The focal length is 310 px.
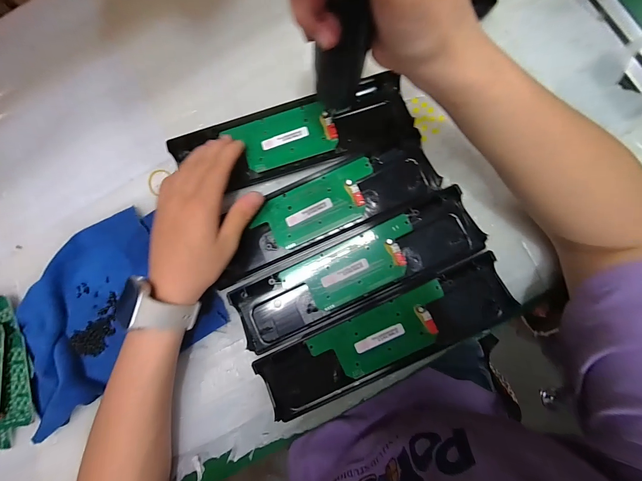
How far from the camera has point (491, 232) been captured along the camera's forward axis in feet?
0.994

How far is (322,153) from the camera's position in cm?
31.9

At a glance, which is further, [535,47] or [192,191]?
[535,47]

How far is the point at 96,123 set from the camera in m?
0.348

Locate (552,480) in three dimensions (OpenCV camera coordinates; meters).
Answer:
(0.138, 0.144, 0.184)

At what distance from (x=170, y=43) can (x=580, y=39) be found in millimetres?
436

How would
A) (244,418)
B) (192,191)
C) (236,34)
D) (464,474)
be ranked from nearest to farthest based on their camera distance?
1. (464,474)
2. (192,191)
3. (244,418)
4. (236,34)

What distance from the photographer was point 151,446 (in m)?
0.261

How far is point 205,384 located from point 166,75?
344 millimetres

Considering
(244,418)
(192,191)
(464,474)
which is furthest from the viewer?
(244,418)

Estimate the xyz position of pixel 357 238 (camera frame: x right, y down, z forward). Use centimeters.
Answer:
(3.6, -0.2, 30.7)

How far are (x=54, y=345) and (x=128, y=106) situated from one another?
27.0 cm

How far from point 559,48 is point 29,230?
1.965 ft

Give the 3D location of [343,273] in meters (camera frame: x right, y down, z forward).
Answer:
(0.023, 0.033, 0.304)

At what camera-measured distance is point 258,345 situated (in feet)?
1.003

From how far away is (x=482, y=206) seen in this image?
0.309 metres

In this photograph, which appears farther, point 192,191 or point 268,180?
point 268,180

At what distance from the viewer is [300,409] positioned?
0.972 feet

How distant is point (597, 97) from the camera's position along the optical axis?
0.311m

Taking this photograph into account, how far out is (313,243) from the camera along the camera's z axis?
311 mm

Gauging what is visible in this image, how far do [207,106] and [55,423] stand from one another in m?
0.358

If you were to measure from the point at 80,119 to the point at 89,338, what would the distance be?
24.4 centimetres

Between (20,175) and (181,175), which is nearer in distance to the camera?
(181,175)
